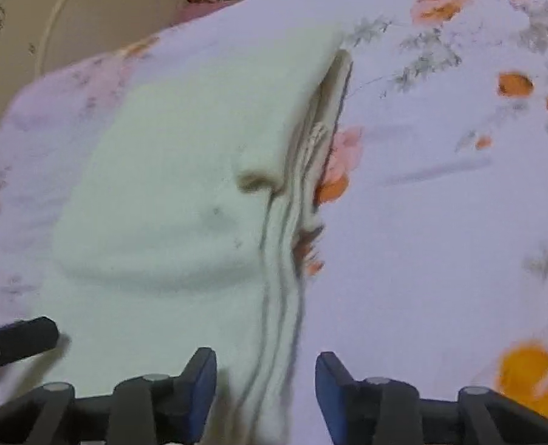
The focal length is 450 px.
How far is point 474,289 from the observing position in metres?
0.157

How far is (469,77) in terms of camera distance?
23.2 cm

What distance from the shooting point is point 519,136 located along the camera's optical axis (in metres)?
0.190

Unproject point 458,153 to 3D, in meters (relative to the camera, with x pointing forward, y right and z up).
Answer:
(0.203, 0.087, 0.034)

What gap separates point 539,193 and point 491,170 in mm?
26

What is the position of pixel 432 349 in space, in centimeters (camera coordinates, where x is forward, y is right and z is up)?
(15.0, 5.7, -4.4)

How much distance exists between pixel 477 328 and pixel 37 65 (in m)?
1.376

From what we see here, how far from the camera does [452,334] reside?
15.0cm

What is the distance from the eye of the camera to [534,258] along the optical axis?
151 millimetres

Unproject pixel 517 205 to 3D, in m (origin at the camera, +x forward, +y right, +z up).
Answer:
(0.169, 0.100, 0.009)

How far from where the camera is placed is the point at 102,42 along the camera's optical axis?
1.376 metres

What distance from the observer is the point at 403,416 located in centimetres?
7.9

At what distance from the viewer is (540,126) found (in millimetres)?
187

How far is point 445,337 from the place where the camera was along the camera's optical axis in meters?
0.151
